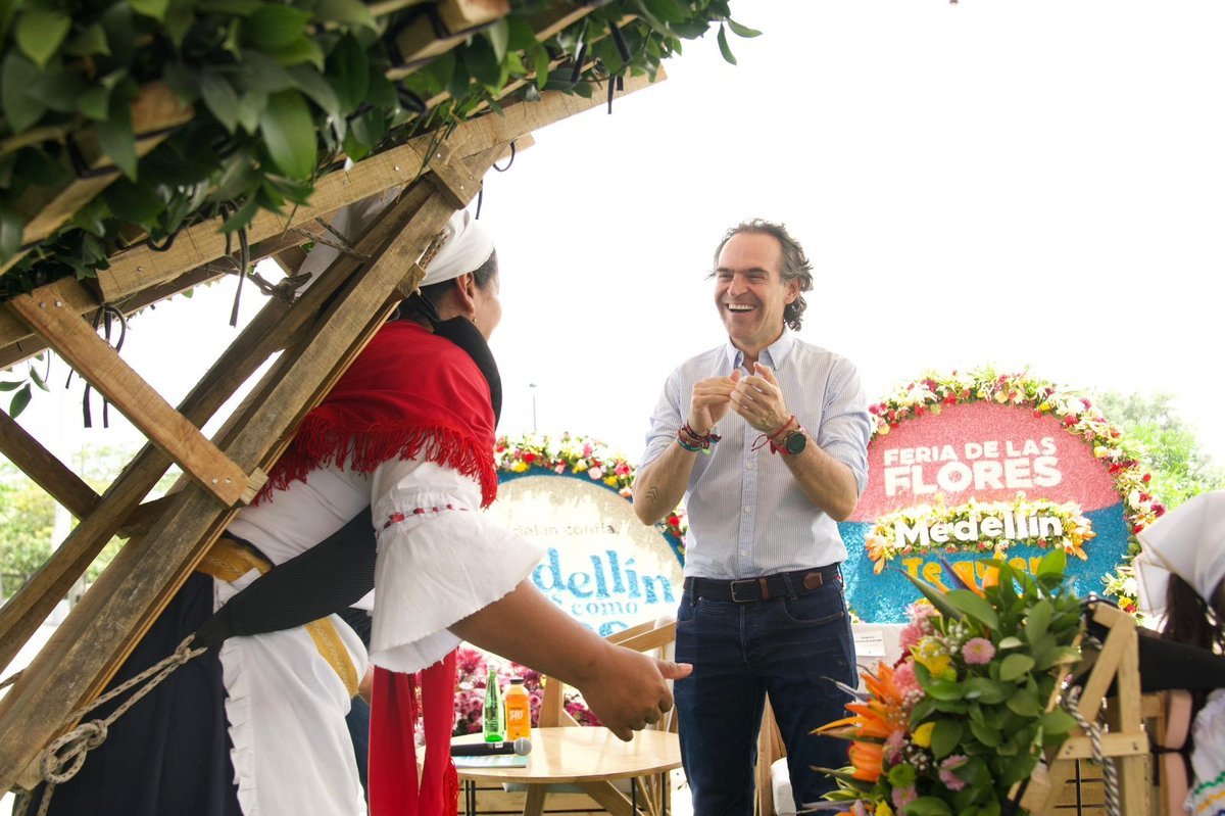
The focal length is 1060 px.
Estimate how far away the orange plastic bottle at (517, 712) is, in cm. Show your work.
Edge pixels: (515, 678), (519, 739)
Real span parallel to the image plane ≈ 21.4 cm
Apparent span = sqrt((519 - 515)^2 + (739 - 678)^2) = 61 px
Depth = focal length * real span / apparent span = 1060 * 21.4 / 61 = 371.9 cm
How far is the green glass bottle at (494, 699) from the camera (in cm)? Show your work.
Edge pixels: (492, 665), (494, 742)
Real span parallel to the image plane ≈ 27.4 cm
Apparent span = sqrt((494 - 492)^2 + (742 - 665)^2) = 77 px
Depth = focal length * real span / apparent span = 1060 * 27.4 / 77 = 377.2 cm
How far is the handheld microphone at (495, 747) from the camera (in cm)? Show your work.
Edge pixels: (450, 752), (531, 746)
Real span parallel to the image plane ≈ 26.7 cm
Apparent span = sqrt((531 - 450)^2 + (752 - 746)^2) = 81 px
Depth = focal length * real span / apparent span = 1060 * 26.7 / 81 = 349.4 cm
